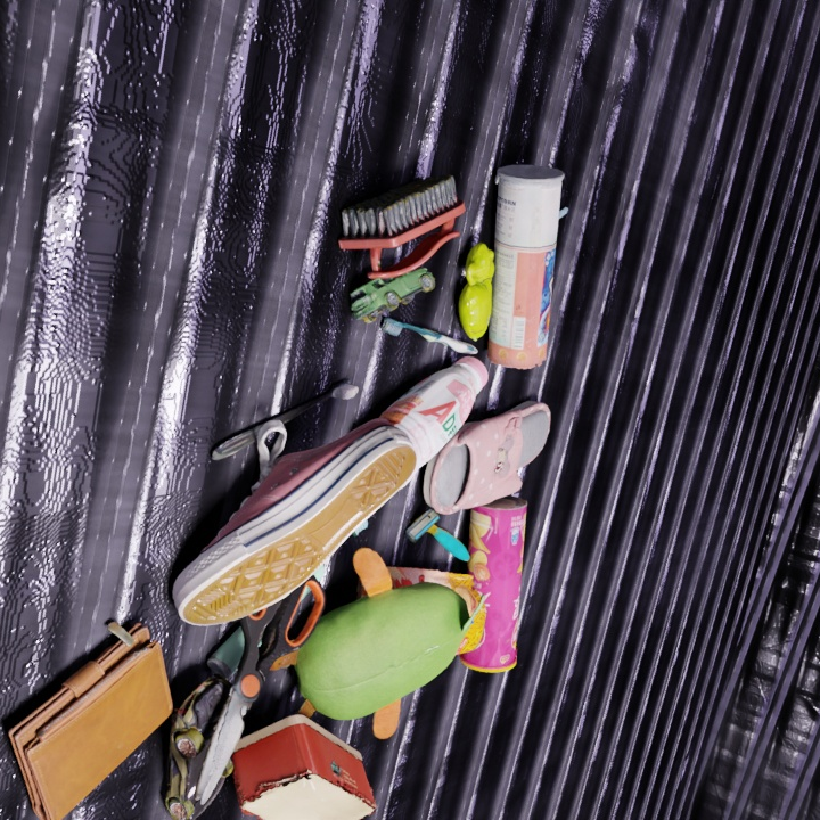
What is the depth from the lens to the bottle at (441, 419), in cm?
107.6
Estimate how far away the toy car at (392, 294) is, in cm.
97.5
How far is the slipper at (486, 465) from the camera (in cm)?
125.0
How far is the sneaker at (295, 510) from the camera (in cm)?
89.4
